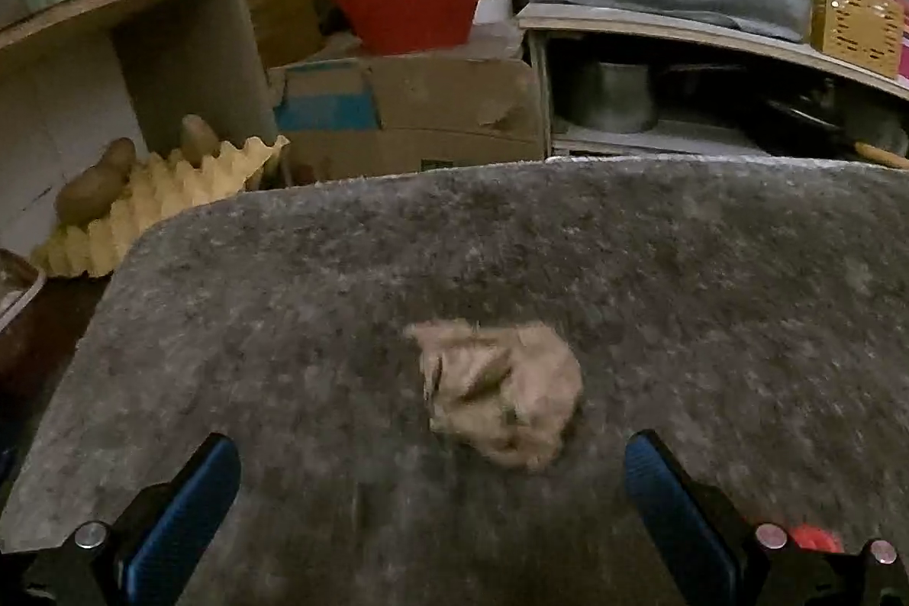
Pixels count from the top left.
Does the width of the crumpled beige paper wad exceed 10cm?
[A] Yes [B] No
B
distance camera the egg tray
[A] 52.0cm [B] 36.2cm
A
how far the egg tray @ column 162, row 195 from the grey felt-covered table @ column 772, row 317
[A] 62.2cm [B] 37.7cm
A
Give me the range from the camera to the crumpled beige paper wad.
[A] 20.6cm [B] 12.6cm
B
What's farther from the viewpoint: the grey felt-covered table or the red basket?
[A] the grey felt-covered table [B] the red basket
B
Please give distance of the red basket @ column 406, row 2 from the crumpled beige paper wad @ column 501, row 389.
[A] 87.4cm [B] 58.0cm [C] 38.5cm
B
